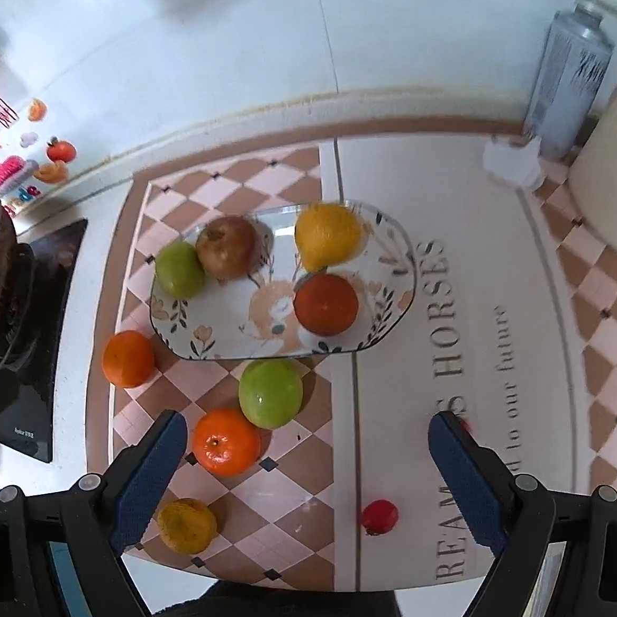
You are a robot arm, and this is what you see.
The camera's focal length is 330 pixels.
larger camera distance the oval patterned plate or the green apple @ x=271, y=386 = the oval patterned plate
true width of the green apple @ x=271, y=386 = 0.054 metres
the green apple @ x=271, y=386 → the oval patterned plate @ x=236, y=319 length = 0.099 metres
